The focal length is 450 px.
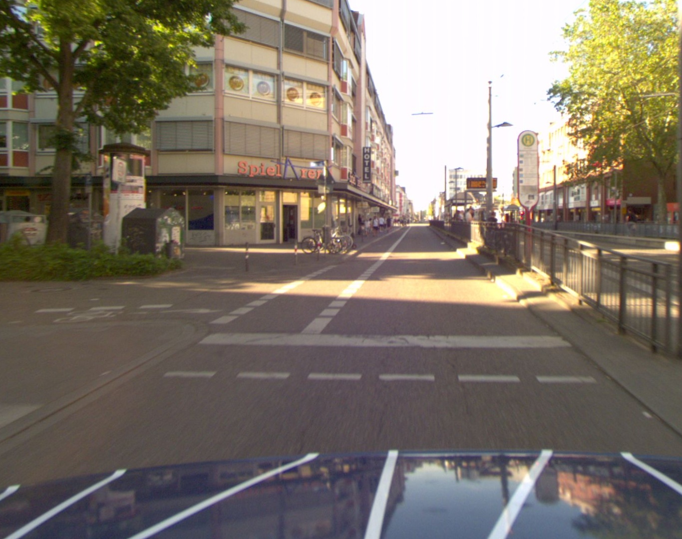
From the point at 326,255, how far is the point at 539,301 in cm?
1282

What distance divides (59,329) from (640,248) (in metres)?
21.2

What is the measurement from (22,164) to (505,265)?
25.6 meters

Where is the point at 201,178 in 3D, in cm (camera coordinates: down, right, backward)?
(-447, -662, -2271)

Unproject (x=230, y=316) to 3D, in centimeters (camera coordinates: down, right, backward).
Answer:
(76, -180, -802)

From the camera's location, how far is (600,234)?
25735mm

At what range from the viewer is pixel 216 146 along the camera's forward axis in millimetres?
23684

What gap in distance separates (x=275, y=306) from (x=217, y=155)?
17.0 m

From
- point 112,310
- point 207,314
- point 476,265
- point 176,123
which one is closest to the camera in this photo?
point 207,314

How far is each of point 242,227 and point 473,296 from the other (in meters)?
18.0

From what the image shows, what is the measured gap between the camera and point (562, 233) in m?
32.9

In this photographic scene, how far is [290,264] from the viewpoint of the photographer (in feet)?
54.0

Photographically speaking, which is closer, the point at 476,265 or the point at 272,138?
the point at 476,265

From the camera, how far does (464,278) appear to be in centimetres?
1128

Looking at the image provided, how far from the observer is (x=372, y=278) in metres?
12.3

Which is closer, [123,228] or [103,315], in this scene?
[103,315]

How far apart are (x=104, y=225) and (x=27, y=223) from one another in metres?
2.66

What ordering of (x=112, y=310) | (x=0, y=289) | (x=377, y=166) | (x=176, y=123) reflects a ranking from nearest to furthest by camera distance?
1. (x=112, y=310)
2. (x=0, y=289)
3. (x=176, y=123)
4. (x=377, y=166)

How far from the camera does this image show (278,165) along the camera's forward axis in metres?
25.5

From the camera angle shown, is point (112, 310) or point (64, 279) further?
point (64, 279)

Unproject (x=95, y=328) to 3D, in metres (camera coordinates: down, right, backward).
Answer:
(0.84, -3.57, -7.35)

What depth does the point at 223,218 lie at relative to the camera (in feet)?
78.9

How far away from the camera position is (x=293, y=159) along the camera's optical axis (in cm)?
2614
